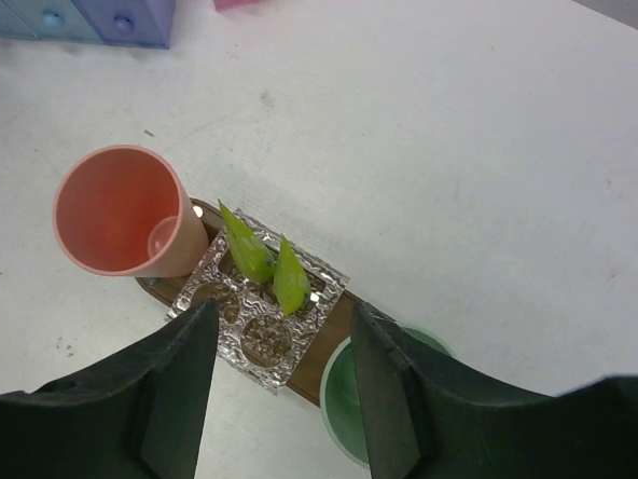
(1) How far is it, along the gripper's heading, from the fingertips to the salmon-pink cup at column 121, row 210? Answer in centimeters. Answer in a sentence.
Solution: The approach depth from the fingertips to the salmon-pink cup at column 121, row 210 is about 16.9 centimeters.
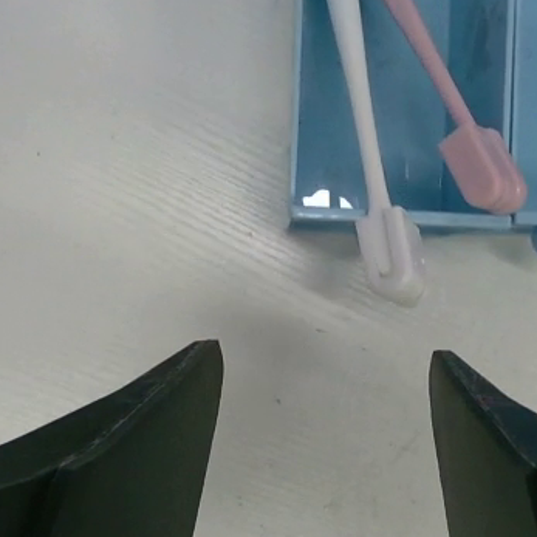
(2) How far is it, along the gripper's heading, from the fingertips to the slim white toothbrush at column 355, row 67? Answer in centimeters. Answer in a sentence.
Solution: The approach depth from the fingertips to the slim white toothbrush at column 355, row 67 is about 10.7 centimeters.
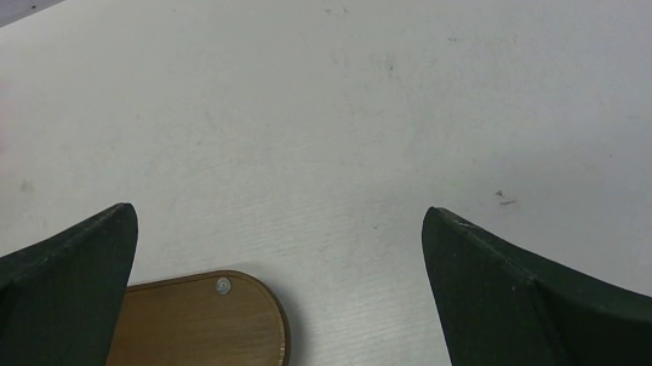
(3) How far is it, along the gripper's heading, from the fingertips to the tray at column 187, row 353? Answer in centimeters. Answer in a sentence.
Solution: The approach depth from the fingertips to the tray at column 187, row 353 is about 2.7 centimeters.
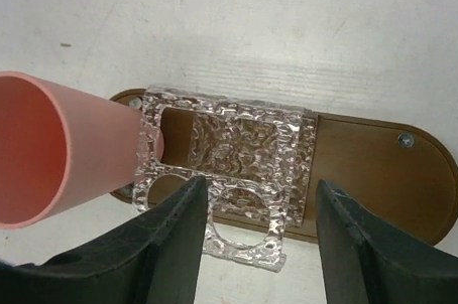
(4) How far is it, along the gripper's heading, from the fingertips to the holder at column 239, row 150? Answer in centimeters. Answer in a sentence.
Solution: The approach depth from the fingertips to the holder at column 239, row 150 is about 8.7 centimeters.
